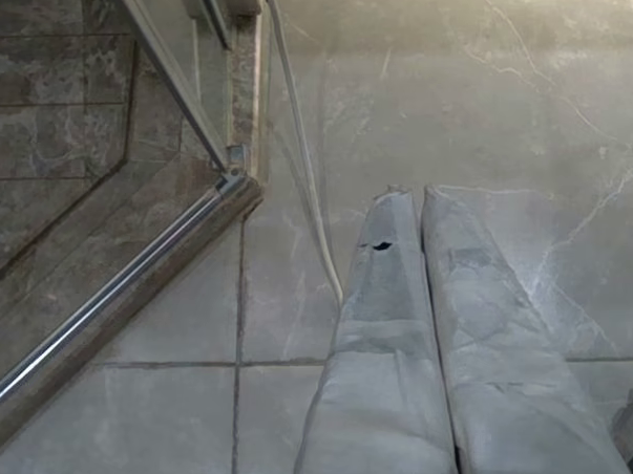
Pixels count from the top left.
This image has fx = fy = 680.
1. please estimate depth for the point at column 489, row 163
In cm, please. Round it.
Approximately 67cm.
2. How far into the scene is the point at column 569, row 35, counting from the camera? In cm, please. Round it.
I'd say 71cm.
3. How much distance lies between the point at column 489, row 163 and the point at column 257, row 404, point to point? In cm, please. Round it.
Looks like 33cm.
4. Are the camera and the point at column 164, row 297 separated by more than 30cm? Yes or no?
yes
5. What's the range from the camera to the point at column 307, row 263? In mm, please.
That's 655mm.
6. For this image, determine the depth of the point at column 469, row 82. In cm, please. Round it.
I'd say 70cm.
